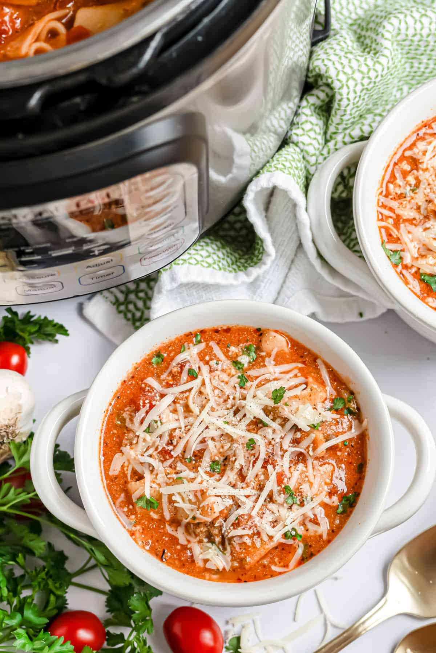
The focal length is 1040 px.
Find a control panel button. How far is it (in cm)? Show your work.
Pixel: (40, 288)
Edges: (16, 290), (63, 286)
Size in pixels = sqrt((63 - 16)^2 + (290 - 286)^2) = 47 px
Actual size ≈ 1.9 cm
Depth = focal length * actual size / size in pixels = 1040 * 1.9 / 47 = 42.0 cm
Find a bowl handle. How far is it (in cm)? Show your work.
Pixel: (328, 228)
Edges: (324, 162), (367, 298)
Size in pixels = sqrt((367 - 324)^2 + (298 - 162)^2) = 143 px
Actual size ≈ 6.3 cm
Depth = focal length * actual size / size in pixels = 1040 * 6.3 / 143 = 45.8 cm
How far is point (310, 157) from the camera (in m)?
0.48
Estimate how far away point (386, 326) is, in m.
0.51
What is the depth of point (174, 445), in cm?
43.0
